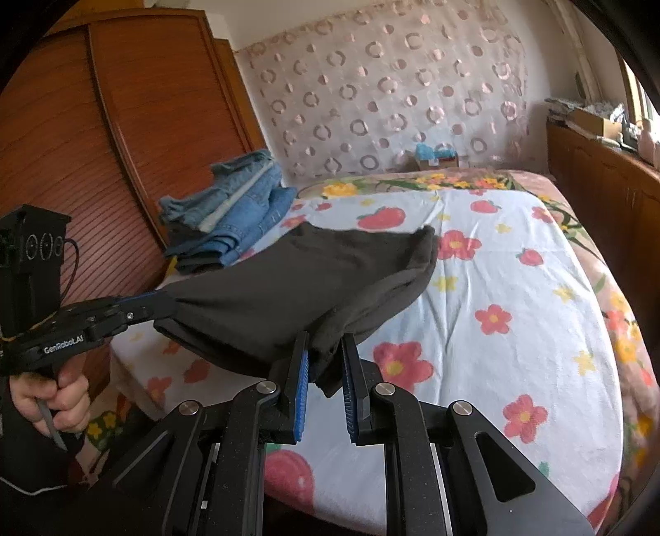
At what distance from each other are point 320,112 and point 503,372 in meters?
2.17

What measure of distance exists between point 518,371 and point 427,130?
199.5 centimetres

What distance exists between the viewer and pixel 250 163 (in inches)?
17.31

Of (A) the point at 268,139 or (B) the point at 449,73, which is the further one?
(A) the point at 268,139

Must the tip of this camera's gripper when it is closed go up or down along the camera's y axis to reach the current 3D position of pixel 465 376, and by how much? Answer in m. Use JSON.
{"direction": "down", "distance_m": 0.039}

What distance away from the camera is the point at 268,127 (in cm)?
201.1

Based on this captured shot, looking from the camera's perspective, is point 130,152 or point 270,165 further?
point 130,152

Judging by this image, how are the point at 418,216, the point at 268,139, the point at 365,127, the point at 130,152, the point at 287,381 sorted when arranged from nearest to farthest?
1. the point at 287,381
2. the point at 418,216
3. the point at 130,152
4. the point at 365,127
5. the point at 268,139

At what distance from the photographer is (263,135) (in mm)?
2076

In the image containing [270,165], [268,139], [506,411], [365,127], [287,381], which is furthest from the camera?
[268,139]

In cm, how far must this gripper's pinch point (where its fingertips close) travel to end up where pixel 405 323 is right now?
11.0

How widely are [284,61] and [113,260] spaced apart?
1.97 metres

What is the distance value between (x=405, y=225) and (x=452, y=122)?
1.77 m

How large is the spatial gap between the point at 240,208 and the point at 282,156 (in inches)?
80.12

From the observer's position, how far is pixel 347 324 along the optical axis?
0.13m

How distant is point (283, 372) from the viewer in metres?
0.09

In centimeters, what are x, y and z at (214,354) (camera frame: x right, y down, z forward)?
(-7.4, 5.5, 15.6)

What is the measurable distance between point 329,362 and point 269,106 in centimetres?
237.1

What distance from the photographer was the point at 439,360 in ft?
0.56

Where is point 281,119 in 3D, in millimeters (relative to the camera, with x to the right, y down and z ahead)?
(-368, -1353, 1929)

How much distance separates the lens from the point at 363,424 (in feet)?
0.22

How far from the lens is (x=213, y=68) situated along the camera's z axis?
3.007 feet

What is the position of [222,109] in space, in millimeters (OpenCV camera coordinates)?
(-521, -842, 1038)

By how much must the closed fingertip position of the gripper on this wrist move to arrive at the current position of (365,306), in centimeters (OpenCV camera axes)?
(2.1, -1.9, 0.4)

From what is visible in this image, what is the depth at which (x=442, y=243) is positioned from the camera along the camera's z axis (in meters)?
0.29

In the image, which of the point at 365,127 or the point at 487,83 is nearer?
the point at 487,83

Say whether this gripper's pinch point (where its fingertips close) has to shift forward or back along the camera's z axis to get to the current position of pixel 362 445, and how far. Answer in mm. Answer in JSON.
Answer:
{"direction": "back", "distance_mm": 64}
